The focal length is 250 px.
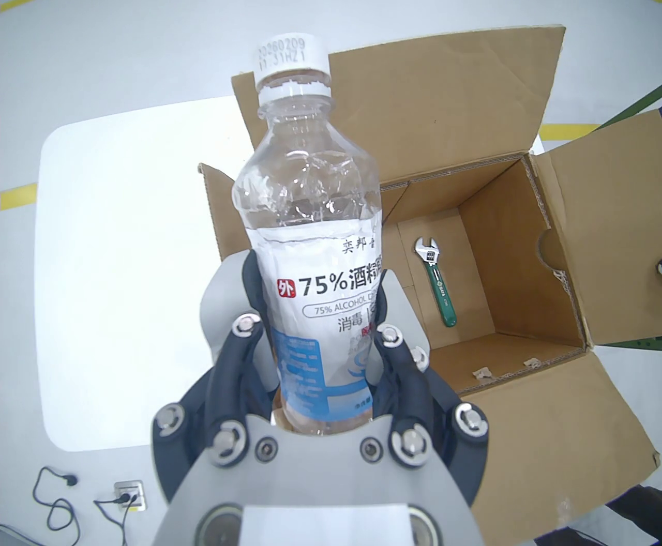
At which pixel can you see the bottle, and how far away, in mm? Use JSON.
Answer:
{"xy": [304, 206], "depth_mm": 89}

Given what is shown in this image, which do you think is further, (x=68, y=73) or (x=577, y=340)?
(x=68, y=73)

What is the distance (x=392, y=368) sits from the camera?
0.264 ft

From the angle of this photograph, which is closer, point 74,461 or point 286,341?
point 286,341

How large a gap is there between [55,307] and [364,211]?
0.561 meters

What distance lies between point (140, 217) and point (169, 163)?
11.1 cm

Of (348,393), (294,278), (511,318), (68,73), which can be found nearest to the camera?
(294,278)

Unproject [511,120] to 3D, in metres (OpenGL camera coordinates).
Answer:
(0.213, 0.174, -0.262)

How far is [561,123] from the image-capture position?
1.253m

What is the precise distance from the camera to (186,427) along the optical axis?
6.3 centimetres

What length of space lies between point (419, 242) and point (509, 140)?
19.0 centimetres

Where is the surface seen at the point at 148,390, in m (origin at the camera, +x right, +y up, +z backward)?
(-0.279, -0.185, -0.381)

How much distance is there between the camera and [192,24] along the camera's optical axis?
1.178m

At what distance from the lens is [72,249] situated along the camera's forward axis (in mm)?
404

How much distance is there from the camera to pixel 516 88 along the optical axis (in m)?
0.239

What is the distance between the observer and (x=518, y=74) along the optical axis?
23.1 centimetres

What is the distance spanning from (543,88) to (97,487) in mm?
1637

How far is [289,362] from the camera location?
0.118 meters
